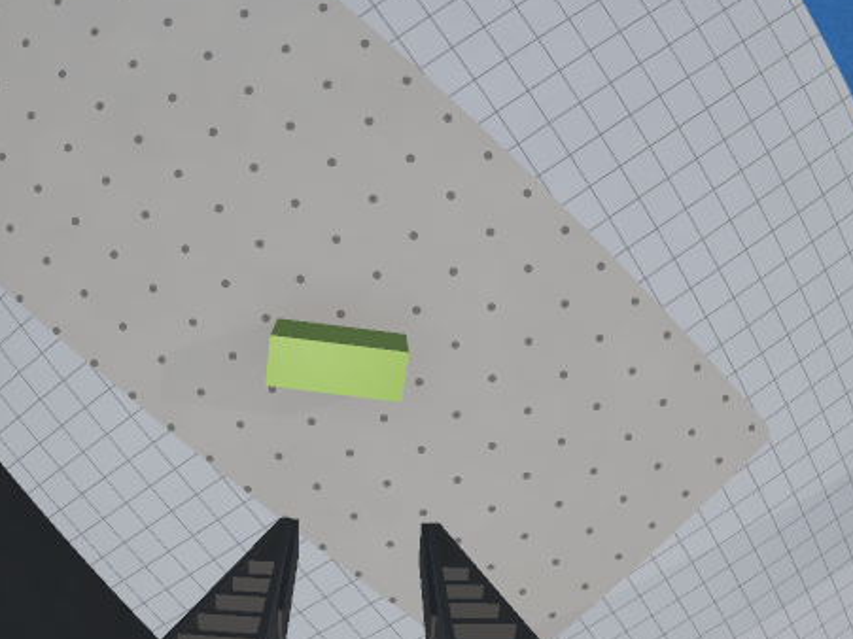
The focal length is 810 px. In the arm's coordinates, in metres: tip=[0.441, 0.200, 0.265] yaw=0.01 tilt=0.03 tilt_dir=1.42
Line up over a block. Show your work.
Block: pixel (337, 360)
Going straight down, the gripper lands at: (365, 279)
Offset right in the picture ≈ -0.014 m
Offset up in the picture ≈ -0.039 m
Picture right, in the arm's axes = (cos(yaw), sin(yaw)) = (cos(0.01), sin(0.01)) = (1.000, 0.010)
Picture up, in the arm's axes = (-sin(yaw), cos(yaw)) = (-0.010, 1.000)
Move = offset right × picture right + offset up × picture up = -0.014 × (1.000, 0.010) + (-0.039) × (-0.010, 1.000) = (-0.014, -0.039) m
Target = tip + move = (0.441, 0.200) + (-0.014, -0.039) = (0.427, 0.161) m
Distance to move = √((-0.014)² + (-0.039)²) = 0.041 m
Lined up to begin with (within 0.02 m)? 0.041 ≥ 0.02, so no
